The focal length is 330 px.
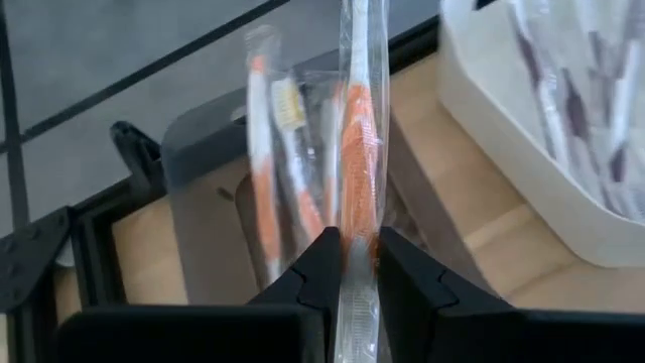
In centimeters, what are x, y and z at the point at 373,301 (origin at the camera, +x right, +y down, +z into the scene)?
(1.4, 3.5, 9.8)

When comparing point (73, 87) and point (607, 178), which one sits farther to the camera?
point (73, 87)

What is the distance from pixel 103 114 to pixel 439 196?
1.664 metres

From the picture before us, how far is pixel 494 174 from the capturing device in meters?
0.238

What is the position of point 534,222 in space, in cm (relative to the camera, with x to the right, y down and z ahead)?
(14.3, 2.6, 22.1)

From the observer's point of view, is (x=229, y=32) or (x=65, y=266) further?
(x=229, y=32)

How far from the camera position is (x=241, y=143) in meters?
0.274

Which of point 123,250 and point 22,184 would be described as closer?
point 123,250

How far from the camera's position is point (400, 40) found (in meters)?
0.277

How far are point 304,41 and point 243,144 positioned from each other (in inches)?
51.94

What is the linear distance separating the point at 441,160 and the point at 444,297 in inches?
7.97

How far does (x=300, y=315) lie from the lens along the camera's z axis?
3.5 cm

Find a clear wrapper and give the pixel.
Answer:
[359,120]

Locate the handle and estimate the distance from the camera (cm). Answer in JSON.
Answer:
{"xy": [357, 218], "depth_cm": 9.9}

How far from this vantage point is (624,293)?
197 millimetres

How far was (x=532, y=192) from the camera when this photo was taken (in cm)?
21.4

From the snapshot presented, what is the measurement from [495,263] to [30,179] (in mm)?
1799

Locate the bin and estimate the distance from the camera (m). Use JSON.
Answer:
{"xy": [207, 218], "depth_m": 0.259}

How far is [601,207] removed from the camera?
162 millimetres

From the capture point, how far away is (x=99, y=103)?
1.489 meters
